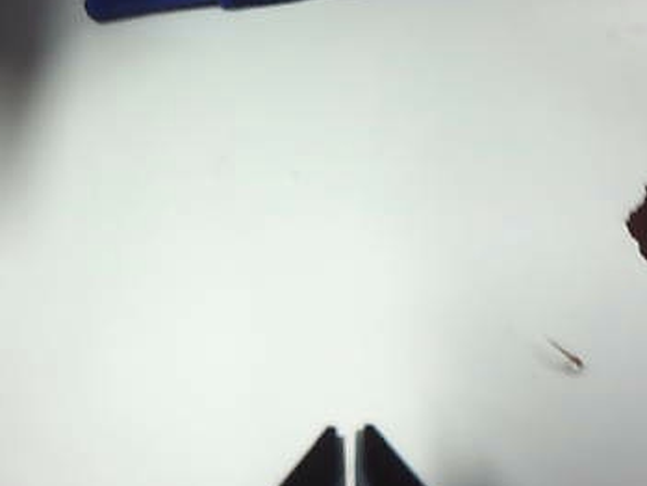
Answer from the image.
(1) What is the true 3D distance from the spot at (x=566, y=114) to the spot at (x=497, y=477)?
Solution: 0.124 metres.
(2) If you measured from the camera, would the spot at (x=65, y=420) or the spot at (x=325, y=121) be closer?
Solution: The spot at (x=65, y=420).
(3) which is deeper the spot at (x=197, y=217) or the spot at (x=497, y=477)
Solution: The spot at (x=197, y=217).
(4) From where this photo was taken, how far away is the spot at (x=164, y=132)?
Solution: 0.272 metres.
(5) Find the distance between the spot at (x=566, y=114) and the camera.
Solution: 0.253 metres.
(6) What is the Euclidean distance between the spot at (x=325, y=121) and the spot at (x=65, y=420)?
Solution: 0.121 metres.
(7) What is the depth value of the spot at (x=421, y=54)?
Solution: 0.284 metres.
